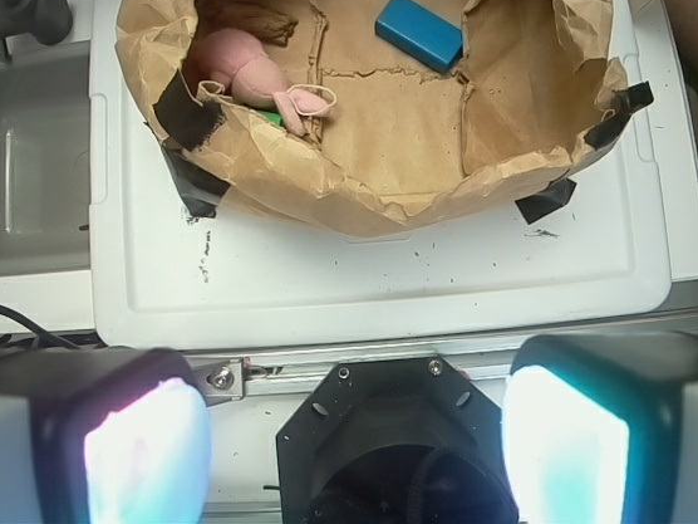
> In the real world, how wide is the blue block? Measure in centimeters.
3.4
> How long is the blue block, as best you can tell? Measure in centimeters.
6.4
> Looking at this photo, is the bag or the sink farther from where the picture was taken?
sink
